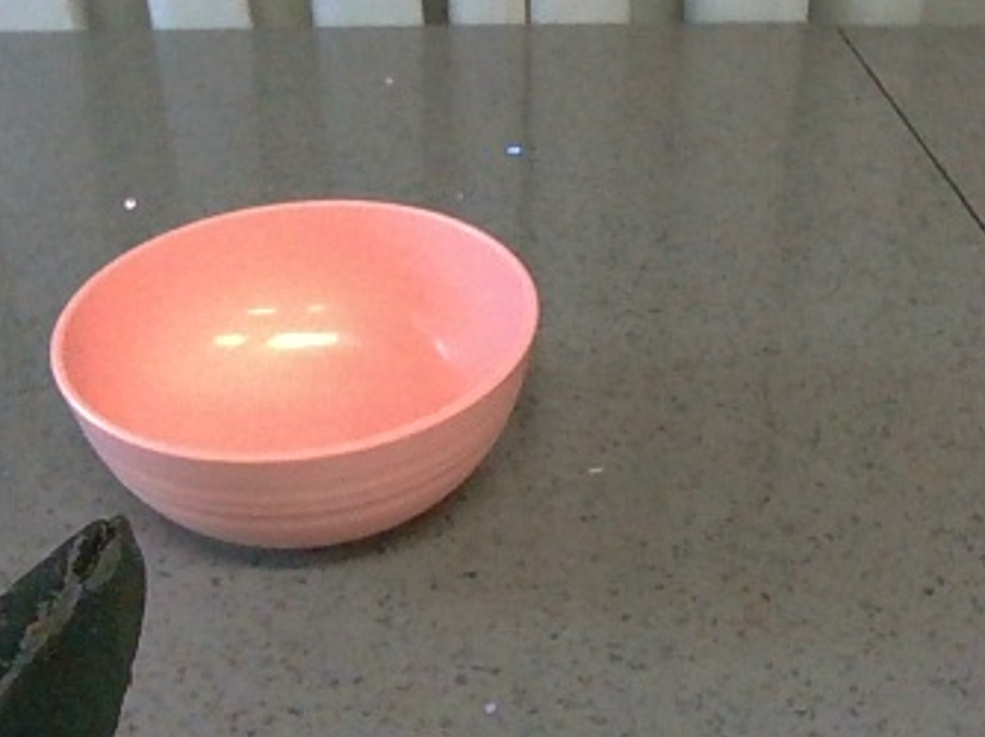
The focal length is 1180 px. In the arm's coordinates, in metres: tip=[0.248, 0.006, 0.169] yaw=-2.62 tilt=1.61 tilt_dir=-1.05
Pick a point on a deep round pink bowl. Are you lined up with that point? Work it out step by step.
Deep round pink bowl: pixel (293, 361)
Where the gripper would land, going straight down: below the picture
Gap right in the picture: about -0.077 m
Gap up in the picture: about 0.253 m
Picture right, in the arm's axes = (cos(yaw), sin(yaw)) = (cos(-2.62), sin(-2.62)) = (-0.867, -0.498)
Picture up, in the arm's axes = (-sin(yaw), cos(yaw)) = (0.498, -0.867)
Move = gap right * picture right + gap up * picture up = -0.077 * (-0.867, -0.498) + 0.253 * (0.498, -0.867) = (0.193, -0.181) m
Goal = tip + move = (0.248, 0.006) + (0.193, -0.181) = (0.441, -0.175) m
Length of the move = sqrt(0.193^2 + (-0.181)^2) = 0.265 m
Lined up (within 0.02 m)? 0.265 >= 0.02, so no
